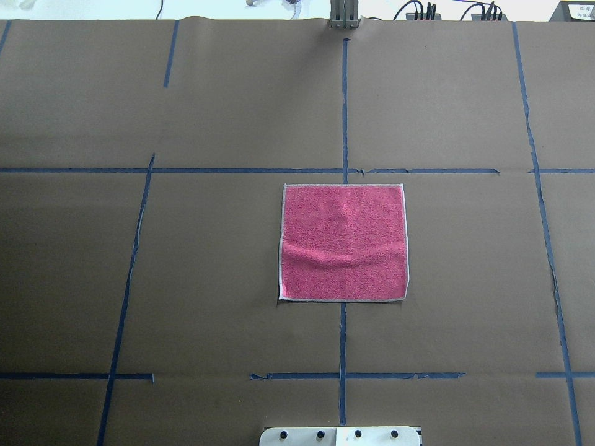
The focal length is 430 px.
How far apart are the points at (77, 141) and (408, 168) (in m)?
0.700
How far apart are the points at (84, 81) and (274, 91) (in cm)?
42.8
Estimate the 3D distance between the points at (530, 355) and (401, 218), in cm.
34.0
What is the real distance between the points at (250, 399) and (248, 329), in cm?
11.9
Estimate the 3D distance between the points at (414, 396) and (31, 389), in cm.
65.4
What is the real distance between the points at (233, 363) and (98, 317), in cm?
26.4
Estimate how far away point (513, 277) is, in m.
0.822
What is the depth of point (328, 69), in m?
0.986
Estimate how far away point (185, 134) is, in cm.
92.7
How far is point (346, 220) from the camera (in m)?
0.854
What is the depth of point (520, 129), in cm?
93.7
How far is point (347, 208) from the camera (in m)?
0.856
